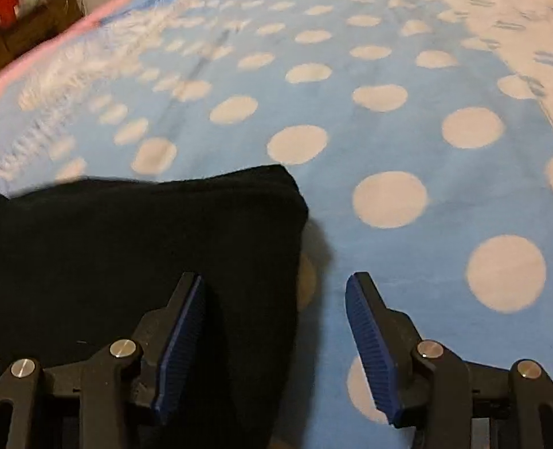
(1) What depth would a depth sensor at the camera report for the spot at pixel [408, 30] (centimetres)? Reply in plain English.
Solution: Measured from the camera, the spot at pixel [408, 30] is 23.8 cm away.
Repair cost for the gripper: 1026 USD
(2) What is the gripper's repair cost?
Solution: 1026 USD
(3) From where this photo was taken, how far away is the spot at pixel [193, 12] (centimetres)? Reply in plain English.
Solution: From the look of it, the spot at pixel [193, 12] is 45.9 cm from the camera.
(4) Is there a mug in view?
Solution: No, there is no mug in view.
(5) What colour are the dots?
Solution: The dots are white.
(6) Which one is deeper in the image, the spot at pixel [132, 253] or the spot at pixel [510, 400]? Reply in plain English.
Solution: Of the spot at pixel [510, 400] and the spot at pixel [132, 253], the one farther from the camera is the spot at pixel [132, 253].
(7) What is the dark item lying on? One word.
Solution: Fabric
